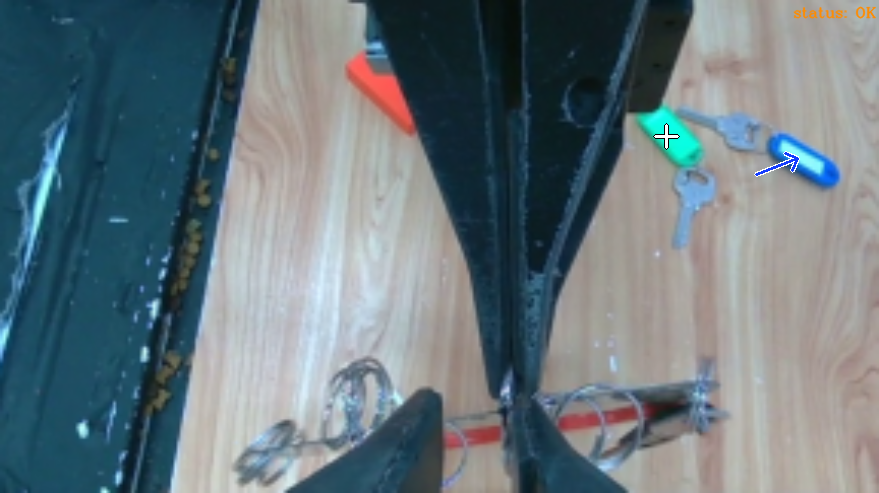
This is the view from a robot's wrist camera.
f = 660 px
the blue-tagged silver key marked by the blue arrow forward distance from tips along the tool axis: 25 cm
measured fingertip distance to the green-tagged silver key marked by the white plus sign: 29 cm
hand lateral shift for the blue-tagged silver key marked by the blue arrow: right by 18 cm
